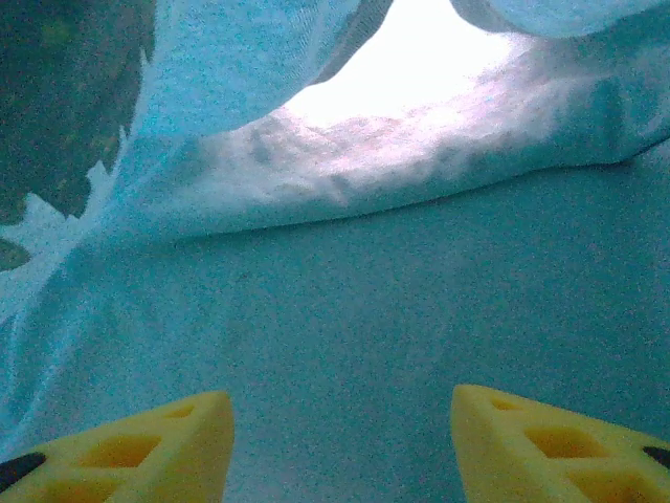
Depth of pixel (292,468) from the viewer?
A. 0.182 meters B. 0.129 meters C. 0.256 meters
B. 0.129 meters

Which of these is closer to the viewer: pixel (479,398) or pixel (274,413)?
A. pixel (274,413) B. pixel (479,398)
B. pixel (479,398)

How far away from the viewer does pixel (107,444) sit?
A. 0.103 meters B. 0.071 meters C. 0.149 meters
B. 0.071 meters

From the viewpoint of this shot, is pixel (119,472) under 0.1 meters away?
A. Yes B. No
A. Yes

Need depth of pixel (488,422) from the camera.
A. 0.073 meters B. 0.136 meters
A. 0.073 meters

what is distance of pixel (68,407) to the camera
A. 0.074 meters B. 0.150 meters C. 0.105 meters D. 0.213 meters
B. 0.150 meters

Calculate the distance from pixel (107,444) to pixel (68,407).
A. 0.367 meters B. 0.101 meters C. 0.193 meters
B. 0.101 meters

